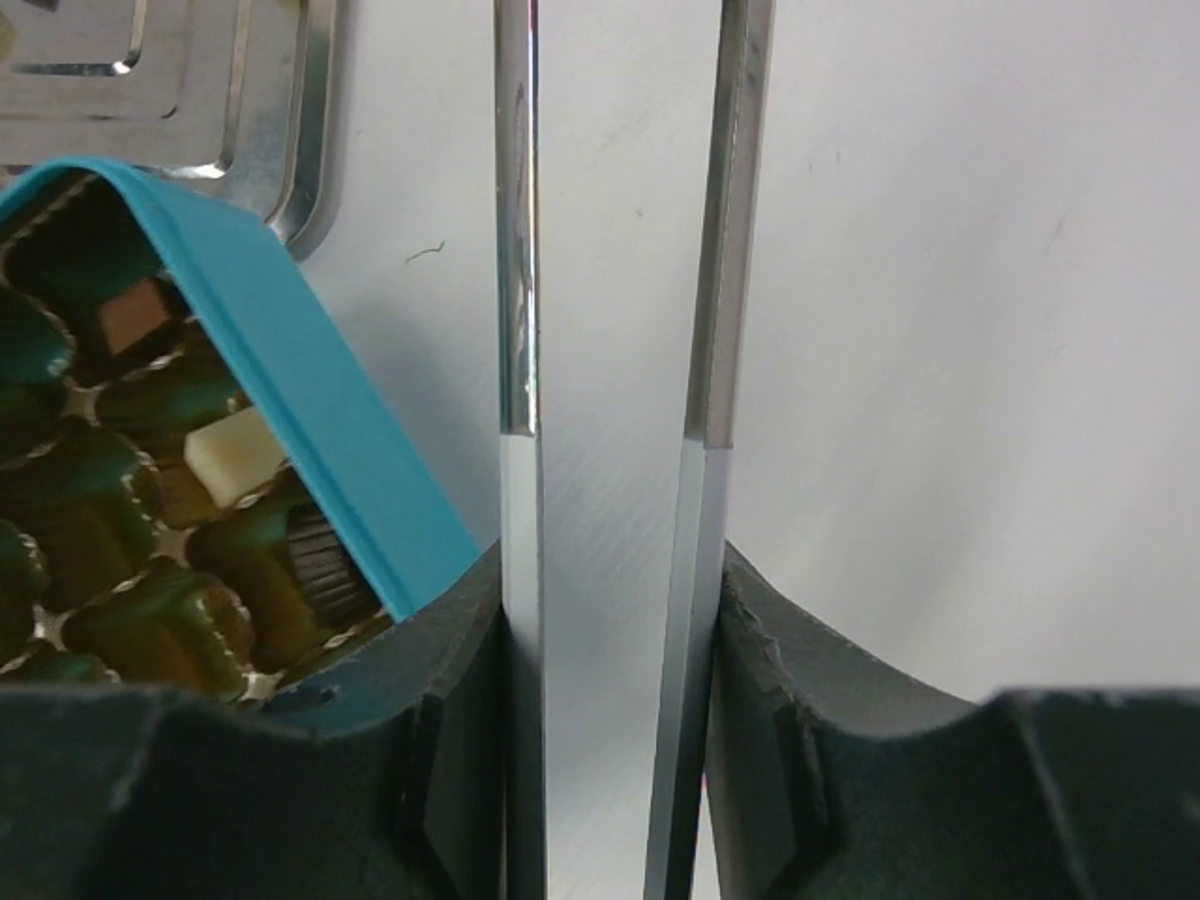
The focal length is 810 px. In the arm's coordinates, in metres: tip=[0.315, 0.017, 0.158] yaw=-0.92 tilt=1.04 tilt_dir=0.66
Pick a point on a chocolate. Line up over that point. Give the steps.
Chocolate: pixel (340, 595)
Spot straight below the gripper: (623, 560)
Gap right in the image ≈ -0.085 m
Gap up in the image ≈ -0.012 m
Image right, in the arm's axes = (cos(yaw), sin(yaw)) = (cos(-0.92), sin(-0.92)) = (0.606, -0.796)
Image up, in the arm's axes = (-sin(yaw), cos(yaw)) = (0.796, 0.606)
Move = gap right × image right + gap up × image up = -0.085 × (0.606, -0.796) + (-0.012) × (0.796, 0.606) = (-0.061, 0.060) m
Goal = tip + move = (0.315, 0.017) + (-0.061, 0.060) = (0.254, 0.077) m
Length of the move = √((-0.061)² + 0.060²) = 0.086 m
Lined up before the move (within 0.02 m)? 0.086 ≥ 0.02, so no
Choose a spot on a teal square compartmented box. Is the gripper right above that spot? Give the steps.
Teal square compartmented box: pixel (42, 535)
Spot straight below the gripper: (623, 560)
Gap right in the image ≈ -0.176 m
Gap up in the image ≈ 0.007 m
Image right, in the arm's axes = (cos(yaw), sin(yaw)) = (cos(-0.92), sin(-0.92)) = (0.606, -0.796)
Image up, in the arm's axes = (-sin(yaw), cos(yaw)) = (0.796, 0.606)
Move = gap right × image right + gap up × image up = -0.176 × (0.606, -0.796) + 0.007 × (0.796, 0.606) = (-0.101, 0.144) m
Goal = tip + move = (0.315, 0.017) + (-0.101, 0.144) = (0.214, 0.161) m
Length of the move = √((-0.101)² + 0.144²) = 0.176 m
Lined up (within 0.02 m)? 0.176 ≥ 0.02, so no
